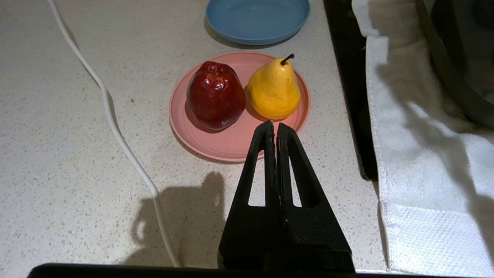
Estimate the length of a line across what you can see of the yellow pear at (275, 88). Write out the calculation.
Actual size ≈ 6.3 cm
Opposite edges: (249, 93), (298, 84)
Size in the image = √((298 − 249)² + (93 − 84)²) = 50 px
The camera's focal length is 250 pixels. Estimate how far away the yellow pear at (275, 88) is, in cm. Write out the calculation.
Depth = focal length × actual size ÷ size in the image = 250 × 6.3 ÷ 50 = 31.5 cm
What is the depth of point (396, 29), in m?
0.427
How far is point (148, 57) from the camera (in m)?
0.437
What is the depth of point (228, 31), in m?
0.464
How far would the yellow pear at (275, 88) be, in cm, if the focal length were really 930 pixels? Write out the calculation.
Depth = focal length × actual size ÷ size in the image = 930 × 6.3 ÷ 50 = 117.2 cm
